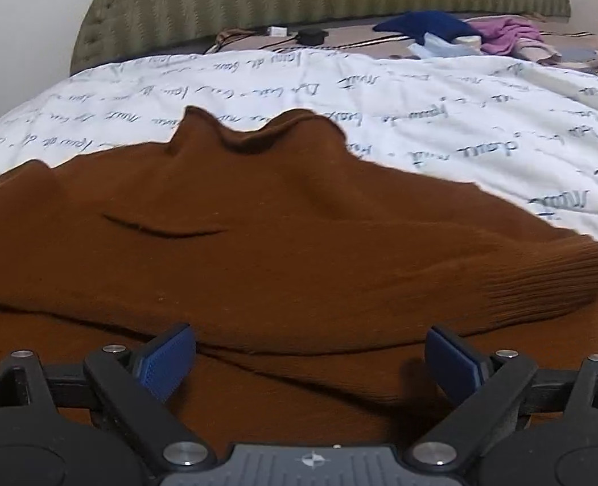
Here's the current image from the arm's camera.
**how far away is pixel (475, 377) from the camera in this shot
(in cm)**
The depth is 9.7 cm.

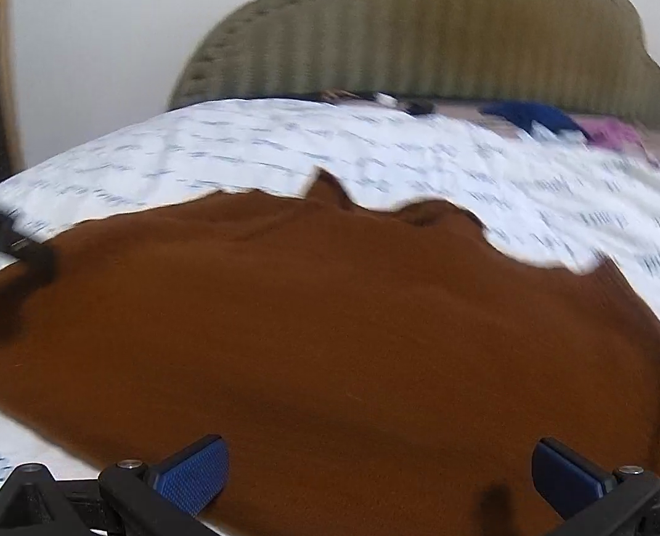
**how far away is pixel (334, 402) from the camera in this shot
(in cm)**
The depth is 18.9 cm.

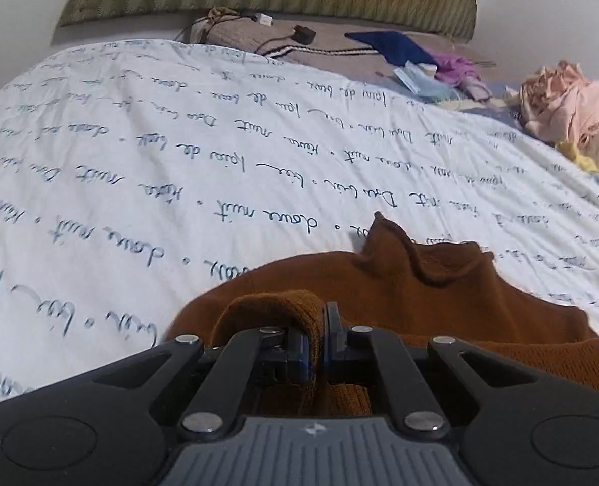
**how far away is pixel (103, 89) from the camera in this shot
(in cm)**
The depth is 39.1 cm.

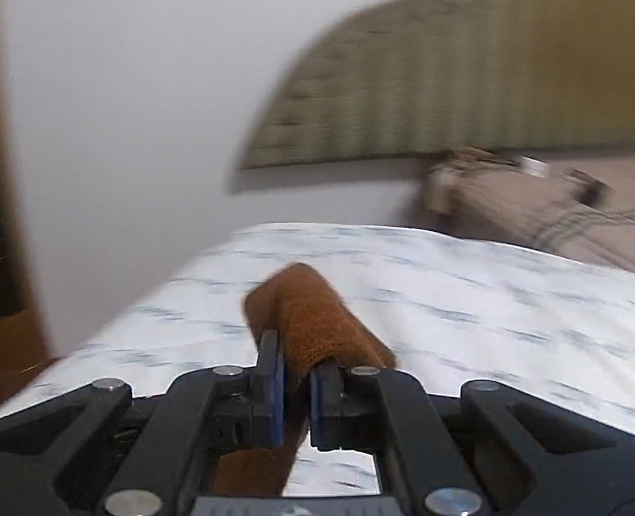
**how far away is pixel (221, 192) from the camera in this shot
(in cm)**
The depth is 103.0 cm.

